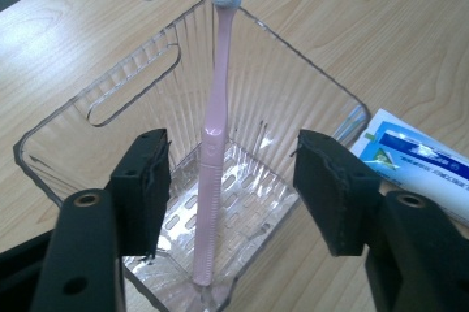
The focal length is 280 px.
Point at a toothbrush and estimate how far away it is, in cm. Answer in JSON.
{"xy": [214, 133], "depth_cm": 14.1}
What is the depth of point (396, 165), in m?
0.205
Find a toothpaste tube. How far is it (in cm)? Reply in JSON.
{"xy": [411, 159], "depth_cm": 20.5}
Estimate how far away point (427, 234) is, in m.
0.062
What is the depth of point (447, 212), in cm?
19.7
